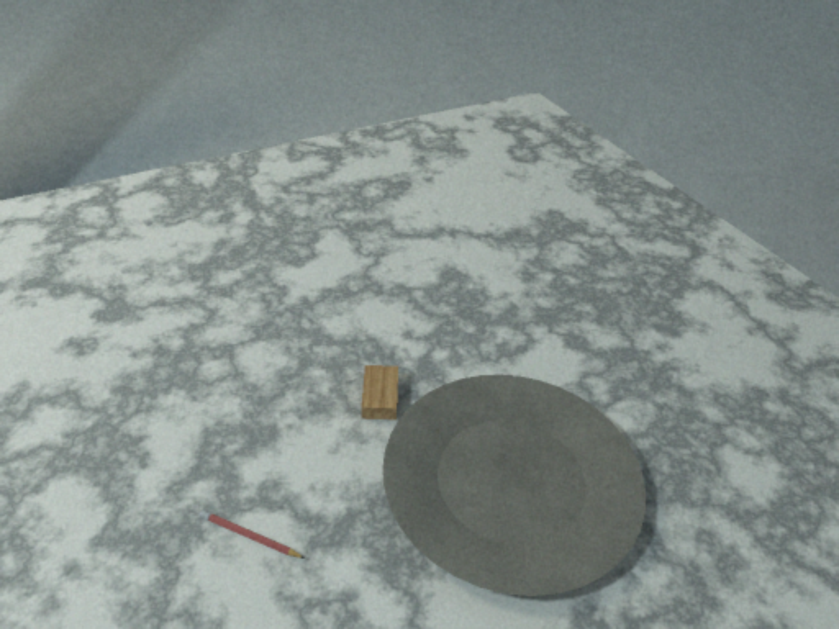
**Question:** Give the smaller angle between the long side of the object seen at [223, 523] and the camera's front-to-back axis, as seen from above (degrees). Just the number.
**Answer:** 69

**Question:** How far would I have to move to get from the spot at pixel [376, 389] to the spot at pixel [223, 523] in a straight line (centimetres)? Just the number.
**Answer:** 20

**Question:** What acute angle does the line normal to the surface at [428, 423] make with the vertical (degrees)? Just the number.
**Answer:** 12

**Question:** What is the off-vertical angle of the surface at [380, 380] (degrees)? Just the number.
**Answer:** 90

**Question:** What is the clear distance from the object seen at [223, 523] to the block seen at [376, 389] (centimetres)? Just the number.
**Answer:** 15

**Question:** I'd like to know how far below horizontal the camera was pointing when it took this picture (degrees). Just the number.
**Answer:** 42

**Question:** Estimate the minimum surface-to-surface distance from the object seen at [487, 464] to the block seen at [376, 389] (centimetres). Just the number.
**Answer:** 1

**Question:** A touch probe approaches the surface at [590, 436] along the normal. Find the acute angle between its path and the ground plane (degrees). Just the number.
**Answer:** 77

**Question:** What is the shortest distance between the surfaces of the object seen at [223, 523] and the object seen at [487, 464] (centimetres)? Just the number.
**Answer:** 8

